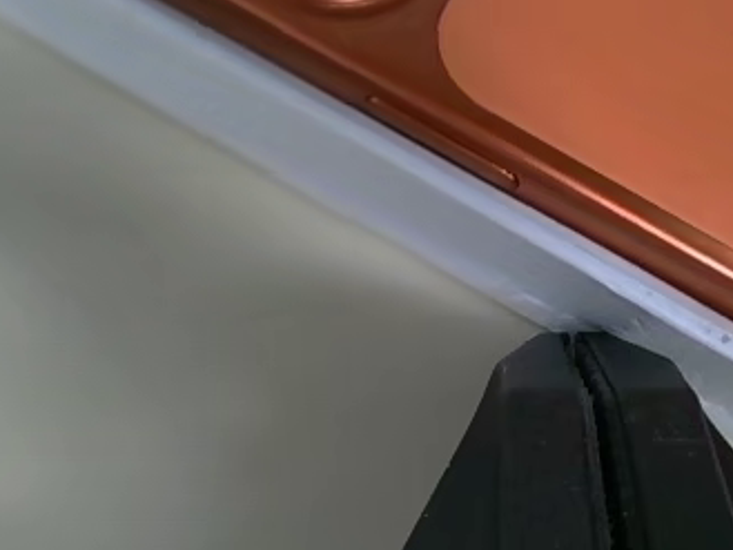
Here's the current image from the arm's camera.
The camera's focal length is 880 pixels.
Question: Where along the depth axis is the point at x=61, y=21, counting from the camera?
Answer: 3.9in

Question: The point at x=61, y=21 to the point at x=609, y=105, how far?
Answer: 2.3in

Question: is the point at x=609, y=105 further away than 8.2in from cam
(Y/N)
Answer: N

